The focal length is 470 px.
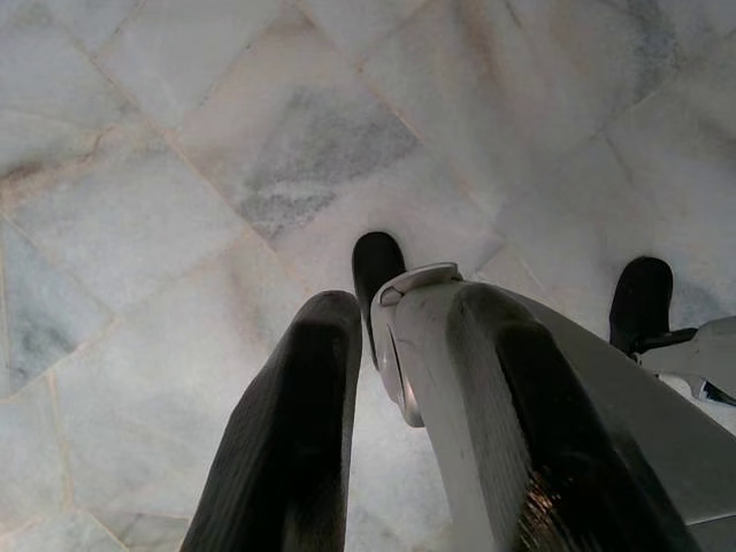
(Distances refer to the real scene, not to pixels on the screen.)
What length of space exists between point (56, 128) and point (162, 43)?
0.187m

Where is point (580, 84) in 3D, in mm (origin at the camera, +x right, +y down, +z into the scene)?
(283, -258, 630)

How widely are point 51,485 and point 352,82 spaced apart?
28.35 inches

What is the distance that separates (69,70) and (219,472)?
0.756 m

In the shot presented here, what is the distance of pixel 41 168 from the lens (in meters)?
0.644

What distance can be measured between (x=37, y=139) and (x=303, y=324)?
74.4cm

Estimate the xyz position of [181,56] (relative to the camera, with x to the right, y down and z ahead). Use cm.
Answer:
(-25.6, -29.5, 62.9)

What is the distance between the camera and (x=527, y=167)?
2.087ft

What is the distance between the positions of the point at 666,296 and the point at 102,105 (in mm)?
805

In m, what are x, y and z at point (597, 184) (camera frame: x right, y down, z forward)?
(0.310, -0.124, 0.637)

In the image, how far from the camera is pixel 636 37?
0.627 metres

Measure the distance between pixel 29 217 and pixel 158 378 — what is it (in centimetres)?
28.7

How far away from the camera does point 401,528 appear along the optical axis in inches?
26.48

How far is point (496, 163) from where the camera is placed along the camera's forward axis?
25.04 inches

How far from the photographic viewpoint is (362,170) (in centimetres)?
63.6

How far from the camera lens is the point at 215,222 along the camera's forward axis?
64.5cm

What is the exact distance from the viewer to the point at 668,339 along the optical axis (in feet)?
1.733

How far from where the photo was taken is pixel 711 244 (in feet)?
2.103
